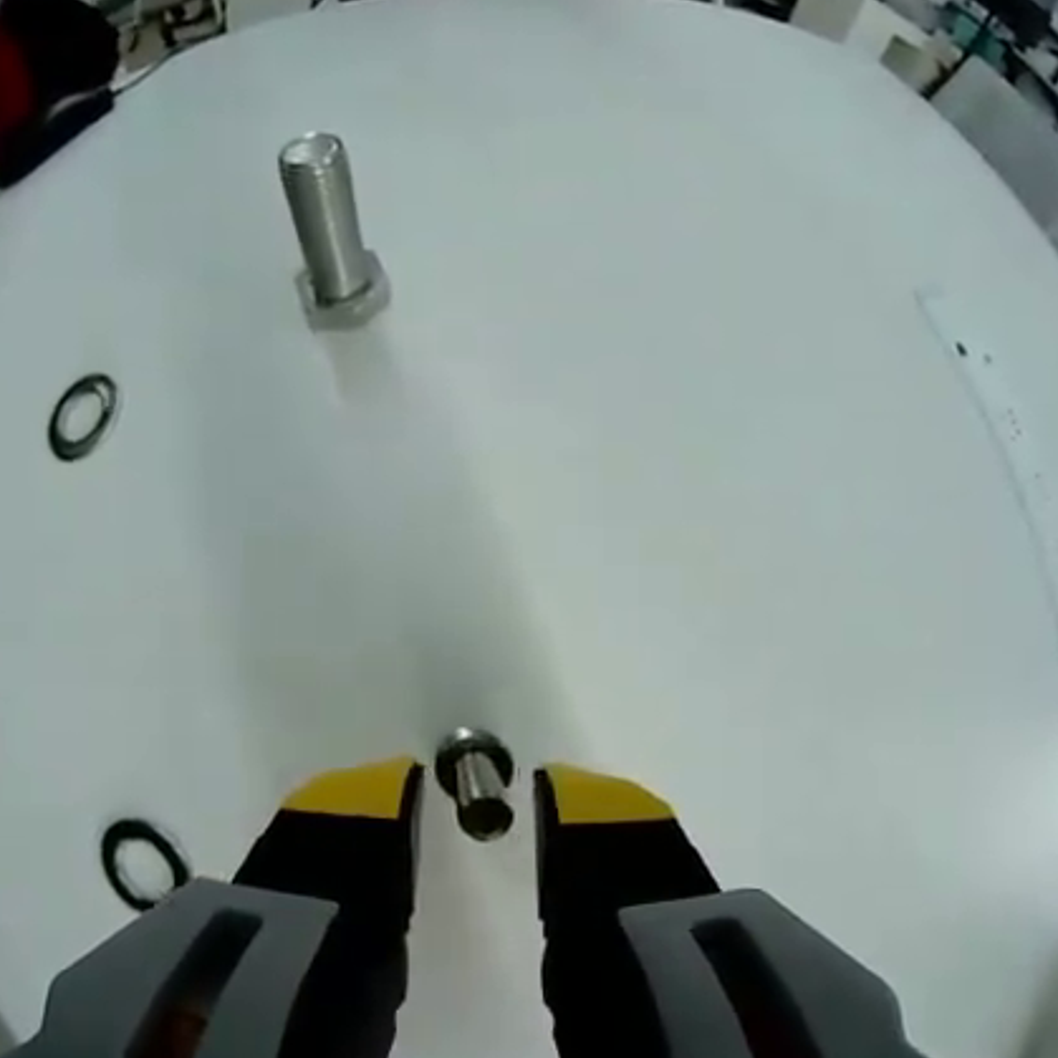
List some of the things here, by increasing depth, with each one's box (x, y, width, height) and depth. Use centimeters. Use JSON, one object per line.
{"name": "black rubber ring", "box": [101, 818, 91, 94], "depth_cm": 12.8}
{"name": "large silver bolt", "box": [278, 131, 111, 197], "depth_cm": 15.8}
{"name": "metal washer", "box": [48, 374, 71, 88], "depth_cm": 16.1}

